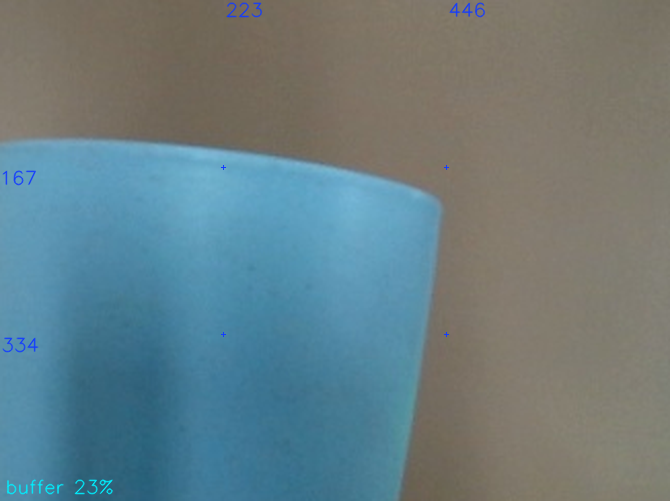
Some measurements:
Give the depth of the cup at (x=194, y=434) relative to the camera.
9.8 centimeters
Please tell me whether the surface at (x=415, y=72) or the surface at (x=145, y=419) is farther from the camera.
the surface at (x=415, y=72)
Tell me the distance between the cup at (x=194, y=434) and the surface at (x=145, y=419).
0.6 centimeters
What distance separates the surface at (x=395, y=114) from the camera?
50.3 centimeters
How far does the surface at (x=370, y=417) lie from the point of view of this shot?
11.1 centimeters
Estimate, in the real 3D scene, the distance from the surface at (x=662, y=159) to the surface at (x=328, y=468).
53.1 centimeters
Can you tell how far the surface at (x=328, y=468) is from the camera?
10.7 centimeters
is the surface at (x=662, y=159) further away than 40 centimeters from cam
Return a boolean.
true
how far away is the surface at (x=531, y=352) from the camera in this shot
52.7 centimeters
